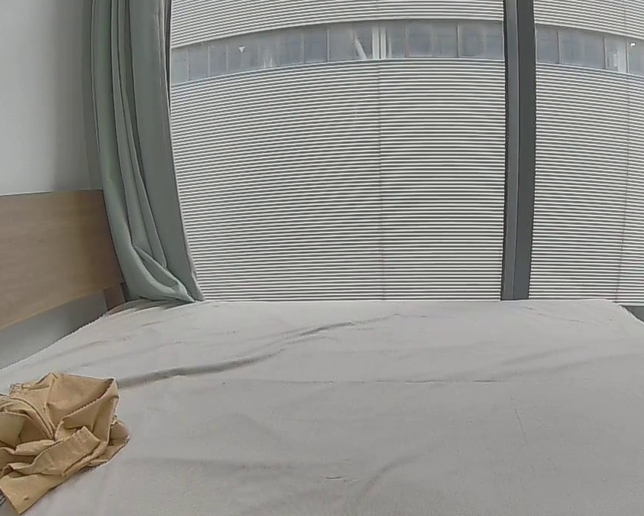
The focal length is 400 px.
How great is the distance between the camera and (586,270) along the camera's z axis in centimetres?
128.8

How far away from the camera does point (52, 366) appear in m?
0.955

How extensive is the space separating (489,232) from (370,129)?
59.9 cm

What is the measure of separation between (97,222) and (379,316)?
46.15 inches

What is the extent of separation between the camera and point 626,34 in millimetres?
1150

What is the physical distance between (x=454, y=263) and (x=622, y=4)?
4.087 feet

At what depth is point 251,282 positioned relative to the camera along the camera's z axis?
161.0 centimetres

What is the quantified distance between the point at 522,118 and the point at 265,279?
1.143 m

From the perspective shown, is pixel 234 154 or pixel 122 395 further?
pixel 234 154

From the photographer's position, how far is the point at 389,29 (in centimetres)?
142.5

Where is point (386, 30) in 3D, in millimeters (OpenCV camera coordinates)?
(216, -873, 1428)

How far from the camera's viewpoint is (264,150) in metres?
1.549

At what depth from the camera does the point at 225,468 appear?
1.723ft

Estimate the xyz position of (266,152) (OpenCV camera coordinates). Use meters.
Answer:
(-0.219, -0.407, 1.550)

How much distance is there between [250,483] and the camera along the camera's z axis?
488 mm

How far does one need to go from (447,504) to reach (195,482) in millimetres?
348

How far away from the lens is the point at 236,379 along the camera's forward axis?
2.716 ft

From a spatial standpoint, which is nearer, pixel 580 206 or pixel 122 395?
pixel 122 395

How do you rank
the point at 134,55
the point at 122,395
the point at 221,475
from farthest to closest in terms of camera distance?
the point at 134,55, the point at 122,395, the point at 221,475

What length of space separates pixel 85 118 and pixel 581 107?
1924mm

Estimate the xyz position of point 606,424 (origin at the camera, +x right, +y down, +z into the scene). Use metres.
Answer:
(0.460, 0.261, 0.500)

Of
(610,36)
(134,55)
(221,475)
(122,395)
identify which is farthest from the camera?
(134,55)

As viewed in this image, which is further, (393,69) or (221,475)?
(393,69)
